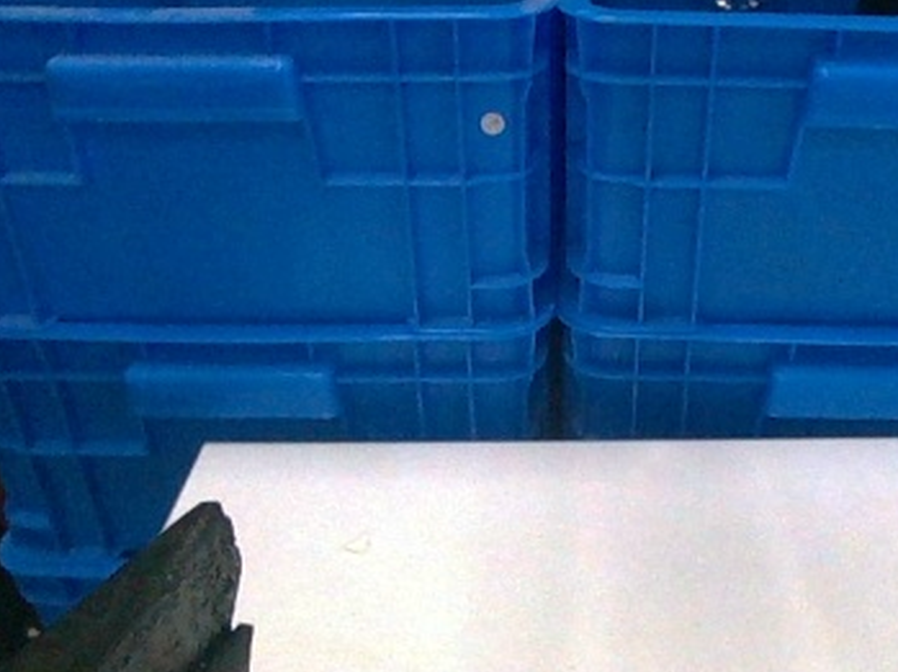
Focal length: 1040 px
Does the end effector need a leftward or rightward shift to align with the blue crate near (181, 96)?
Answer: Left
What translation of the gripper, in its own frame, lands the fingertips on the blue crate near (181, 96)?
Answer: 17.1 cm left, 7.1 cm down, 33.6 cm forward
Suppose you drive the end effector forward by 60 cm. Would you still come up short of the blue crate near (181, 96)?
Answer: No
